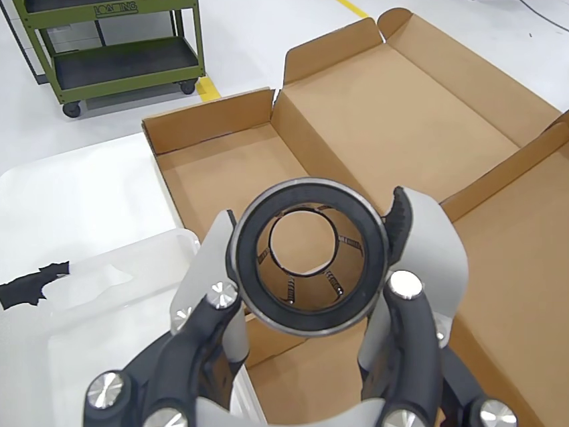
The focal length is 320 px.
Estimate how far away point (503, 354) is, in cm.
27.9
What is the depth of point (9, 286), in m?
0.266
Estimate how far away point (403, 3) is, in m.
2.418
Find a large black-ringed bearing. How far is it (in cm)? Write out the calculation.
Pixel: (287, 196)
Edge pixels: (289, 333), (327, 180)
Apparent size = √((327 − 289)² + (333 − 180)²) = 158 px
True size ≈ 5.1 cm
Depth = focal length × true size ÷ apparent size = 320 × 5.1 ÷ 158 = 10.3 cm
